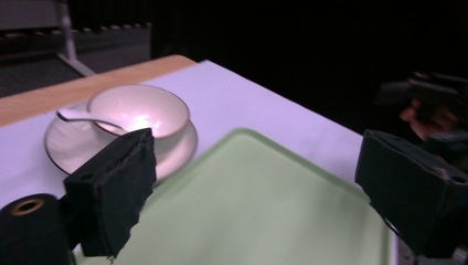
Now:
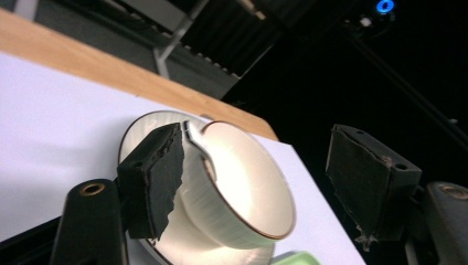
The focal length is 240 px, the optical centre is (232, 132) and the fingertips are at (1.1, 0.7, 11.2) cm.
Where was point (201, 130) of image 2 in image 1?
[86, 109]
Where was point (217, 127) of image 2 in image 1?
[103, 96]
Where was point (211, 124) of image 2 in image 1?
[94, 96]
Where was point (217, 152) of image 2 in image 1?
[111, 111]
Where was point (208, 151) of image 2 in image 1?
[96, 117]
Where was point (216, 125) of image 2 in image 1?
[100, 94]
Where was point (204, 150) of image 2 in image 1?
[91, 119]
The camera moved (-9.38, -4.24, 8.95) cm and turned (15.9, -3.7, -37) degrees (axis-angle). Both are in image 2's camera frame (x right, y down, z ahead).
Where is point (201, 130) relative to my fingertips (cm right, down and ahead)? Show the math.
In image 1: (86, 109)
Lens distortion: small
Corrected for the turn = (86, 109) rotated by (-15.9, 3.7, 37) degrees = (130, 98)
Shift in x = 130 - 201 = -71 px
Pixels from centre = 130 - 232 = -102 px
Depth = (focal length · move right - pixels from centre · move ahead) / shift = (240 · (-9.38) - (-102) · 8.95) / (-71) = (-2251.2 - (-912.9)) / (-71) = -1338.3 / (-71) = 18.8 cm
Right of the camera = (x - centre x) · depth / focal length = (201 - 232) · 18.8 / 240 = -2.4 cm
Down from the camera = (y - centre y) · depth / focal length = (130 - 132) · 18.8 / 240 = -0.2 cm
Offset = (right, down, depth) - fingertips = (-2.4, -0.2, 18.8) - (1.1, 0.7, 11.2) = (-3.5, -0.9, 7.6) cm
Between the fingers? no
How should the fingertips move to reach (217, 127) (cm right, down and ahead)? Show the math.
In image 1: (103, 96)
Lens distortion: small
Corrected for the turn = (103, 96) rotated by (-15.9, 3.7, 37) degrees = (150, 98)
Shift in x = 150 - 217 = -67 px
Pixels from centre = 150 - 232 = -82 px
Depth = (focal length · move right - pixels from centre · move ahead) / shift = (240 · (-9.38) - (-82) · 8.95) / (-67) = (-2251.2 - (-733.9)) / (-67) = -1517.3 / (-67) = 22.6 cm
Right of the camera = (x - centre x) · depth / focal length = (217 - 232) · 22.6 / 240 = -1.4 cm
Down from the camera = (y - centre y) · depth / focal length = (127 - 132) · 22.6 / 240 = -0.5 cm
Offset = (right, down, depth) - fingertips = (-1.4, -0.5, 22.6) - (1.1, 0.7, 11.2) = (-2.5, -1.2, 11.4) cm
Between the fingers? no
